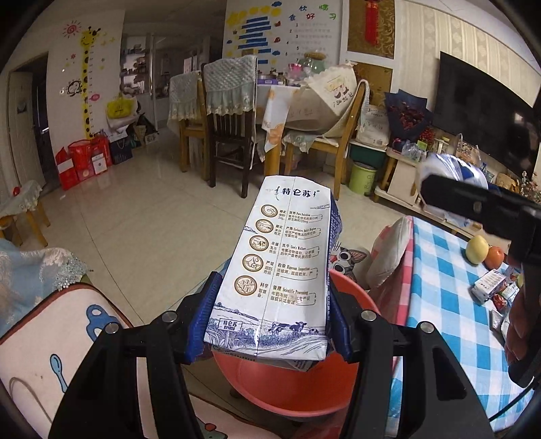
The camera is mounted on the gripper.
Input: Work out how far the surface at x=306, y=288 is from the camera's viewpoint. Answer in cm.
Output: It's roughly 9.7 centimetres from the lens.
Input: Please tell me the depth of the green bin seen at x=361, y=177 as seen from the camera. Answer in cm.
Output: About 154.8 centimetres from the camera.
